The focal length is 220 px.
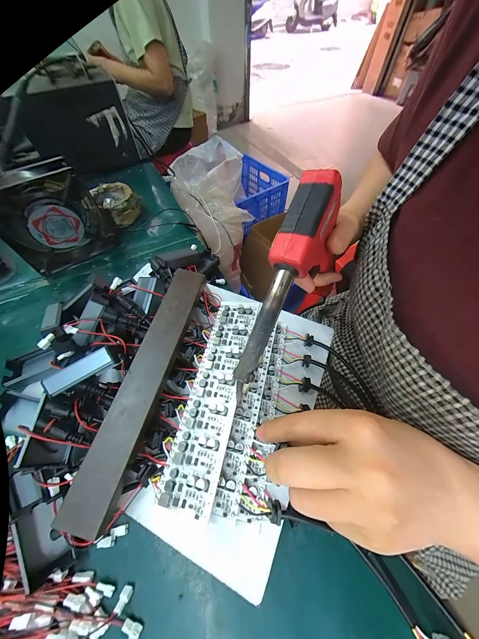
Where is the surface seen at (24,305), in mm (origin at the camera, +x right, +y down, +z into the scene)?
(-297, -20, 308)

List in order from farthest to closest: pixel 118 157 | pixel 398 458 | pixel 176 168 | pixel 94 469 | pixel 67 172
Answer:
pixel 176 168
pixel 118 157
pixel 67 172
pixel 94 469
pixel 398 458

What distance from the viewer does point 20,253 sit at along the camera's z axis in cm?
30.3

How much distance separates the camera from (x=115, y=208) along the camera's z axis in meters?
0.374

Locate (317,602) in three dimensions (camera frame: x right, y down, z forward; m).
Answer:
(0.057, 0.206, 0.163)

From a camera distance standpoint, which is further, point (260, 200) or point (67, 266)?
point (260, 200)

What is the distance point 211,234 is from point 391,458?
0.682 m

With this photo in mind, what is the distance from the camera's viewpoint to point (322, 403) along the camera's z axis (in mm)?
208

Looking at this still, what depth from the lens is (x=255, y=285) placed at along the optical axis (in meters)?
1.149

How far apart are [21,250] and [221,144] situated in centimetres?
112.8

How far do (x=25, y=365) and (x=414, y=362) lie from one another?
1.115 ft

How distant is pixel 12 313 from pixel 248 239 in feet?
3.199

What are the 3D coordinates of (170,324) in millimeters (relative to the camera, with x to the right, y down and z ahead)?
(-62, 5, 203)

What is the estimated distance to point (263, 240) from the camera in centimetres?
100.6

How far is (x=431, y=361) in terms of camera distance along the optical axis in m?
0.138

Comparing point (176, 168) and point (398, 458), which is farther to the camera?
point (176, 168)

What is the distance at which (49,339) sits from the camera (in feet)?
0.624

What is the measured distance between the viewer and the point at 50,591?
0.527 feet

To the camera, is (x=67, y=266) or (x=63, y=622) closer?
(x=63, y=622)

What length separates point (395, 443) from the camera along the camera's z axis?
4.68 inches

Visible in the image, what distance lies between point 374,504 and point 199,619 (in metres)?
0.166

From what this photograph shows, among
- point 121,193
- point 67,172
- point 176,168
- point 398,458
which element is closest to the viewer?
point 398,458

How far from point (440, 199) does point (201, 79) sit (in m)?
2.812
